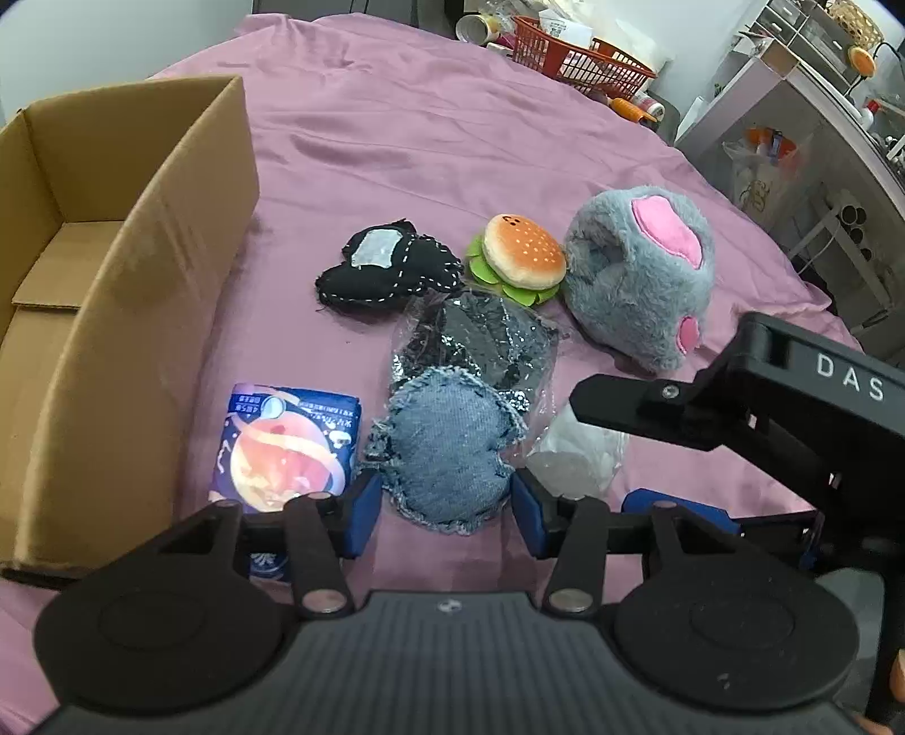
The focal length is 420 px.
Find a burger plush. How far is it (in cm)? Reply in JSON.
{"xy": [516, 256], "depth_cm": 19.4}
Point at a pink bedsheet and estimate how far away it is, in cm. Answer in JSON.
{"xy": [378, 121], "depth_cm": 27.0}
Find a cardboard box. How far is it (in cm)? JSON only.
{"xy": [130, 187], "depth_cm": 16.2}
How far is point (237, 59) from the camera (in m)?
0.279
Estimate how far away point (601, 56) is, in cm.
38.8
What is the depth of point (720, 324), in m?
0.240
